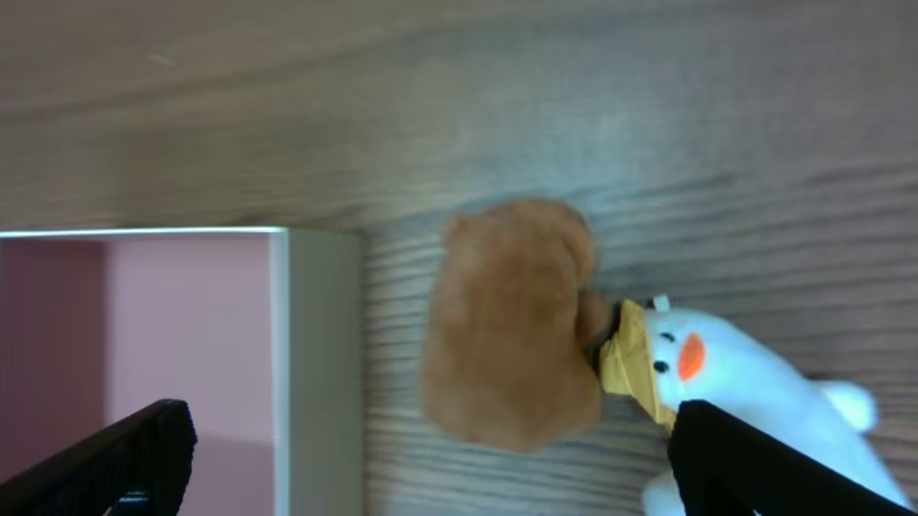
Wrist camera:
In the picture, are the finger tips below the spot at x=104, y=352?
Yes.
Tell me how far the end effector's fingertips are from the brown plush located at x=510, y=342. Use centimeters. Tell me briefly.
Something like 11.3 centimeters.
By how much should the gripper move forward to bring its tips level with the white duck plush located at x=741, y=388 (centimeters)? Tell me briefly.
Estimated 8.8 centimeters.
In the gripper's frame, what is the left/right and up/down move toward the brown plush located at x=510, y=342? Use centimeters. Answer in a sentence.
The alignment correction needed for the brown plush located at x=510, y=342 in the gripper's frame is 3.4 centimeters right and 4.8 centimeters down.
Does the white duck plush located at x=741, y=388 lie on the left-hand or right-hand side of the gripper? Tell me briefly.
Easy: right.
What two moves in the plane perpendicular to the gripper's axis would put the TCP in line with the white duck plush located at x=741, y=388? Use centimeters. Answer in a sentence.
Move the gripper 12.7 centimeters right and 6.5 centimeters down.
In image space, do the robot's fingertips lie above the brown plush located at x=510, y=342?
No.
